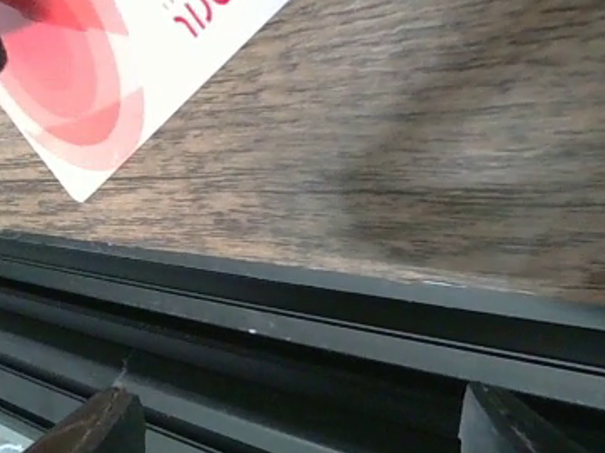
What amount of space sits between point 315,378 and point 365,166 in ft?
0.231

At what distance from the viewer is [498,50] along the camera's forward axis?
7.5 cm

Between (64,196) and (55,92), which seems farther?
(64,196)

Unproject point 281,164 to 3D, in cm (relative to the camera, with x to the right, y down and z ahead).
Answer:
(-0.3, -1.0, 10.5)

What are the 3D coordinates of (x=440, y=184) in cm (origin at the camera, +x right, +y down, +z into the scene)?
(1.9, -0.6, 9.0)

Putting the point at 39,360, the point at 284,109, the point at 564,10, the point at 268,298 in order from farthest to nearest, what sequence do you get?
the point at 39,360 > the point at 268,298 > the point at 284,109 > the point at 564,10

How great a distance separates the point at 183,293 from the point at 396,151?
8.6 centimetres

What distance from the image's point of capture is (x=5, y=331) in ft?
0.715

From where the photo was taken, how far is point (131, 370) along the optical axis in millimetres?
180

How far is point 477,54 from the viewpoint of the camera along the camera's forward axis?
0.251 feet

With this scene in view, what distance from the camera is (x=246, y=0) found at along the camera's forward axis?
0.296 feet

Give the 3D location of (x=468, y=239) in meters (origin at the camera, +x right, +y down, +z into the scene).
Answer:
(0.023, 0.002, 0.093)

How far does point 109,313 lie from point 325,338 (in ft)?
0.252

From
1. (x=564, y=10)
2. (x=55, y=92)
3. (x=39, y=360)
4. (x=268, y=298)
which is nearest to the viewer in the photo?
(x=564, y=10)

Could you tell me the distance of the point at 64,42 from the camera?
0.387 ft

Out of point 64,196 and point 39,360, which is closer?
point 64,196

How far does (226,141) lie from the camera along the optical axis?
0.357 ft

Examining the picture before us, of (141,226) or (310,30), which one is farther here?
(141,226)

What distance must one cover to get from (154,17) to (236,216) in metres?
0.037

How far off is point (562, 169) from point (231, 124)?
0.052 metres

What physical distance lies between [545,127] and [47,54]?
0.093 metres

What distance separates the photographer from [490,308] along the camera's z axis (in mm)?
112

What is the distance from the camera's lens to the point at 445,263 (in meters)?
0.097
